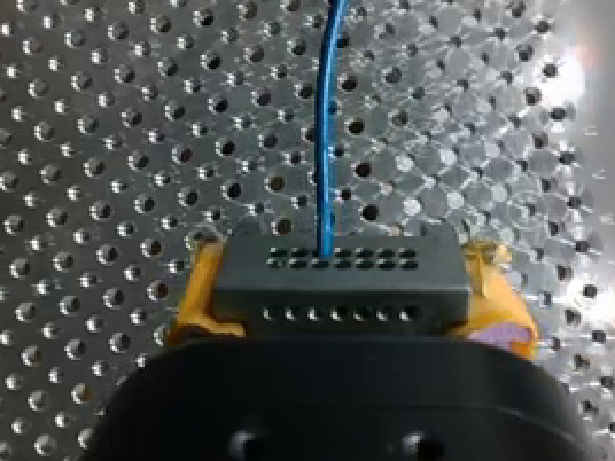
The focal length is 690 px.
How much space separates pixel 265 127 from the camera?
0.325 meters

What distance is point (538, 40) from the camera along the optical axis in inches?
12.60

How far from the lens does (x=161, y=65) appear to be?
0.335m

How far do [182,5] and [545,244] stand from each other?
0.673 ft

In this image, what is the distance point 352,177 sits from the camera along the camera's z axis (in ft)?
1.038

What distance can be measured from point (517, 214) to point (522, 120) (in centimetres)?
4.3

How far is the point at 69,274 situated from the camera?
1.063 ft

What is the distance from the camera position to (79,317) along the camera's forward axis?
32.2cm

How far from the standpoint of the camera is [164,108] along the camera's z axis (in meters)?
0.331

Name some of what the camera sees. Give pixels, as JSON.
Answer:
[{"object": "black connector", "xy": [338, 276]}]

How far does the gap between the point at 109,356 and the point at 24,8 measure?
0.173 m

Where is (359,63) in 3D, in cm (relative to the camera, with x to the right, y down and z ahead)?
(2.4, -7.9, 32.5)

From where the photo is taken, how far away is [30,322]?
0.324 meters

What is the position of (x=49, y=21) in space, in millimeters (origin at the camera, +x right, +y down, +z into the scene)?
(-125, -101, 345)

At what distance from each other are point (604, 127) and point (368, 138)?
0.109 meters
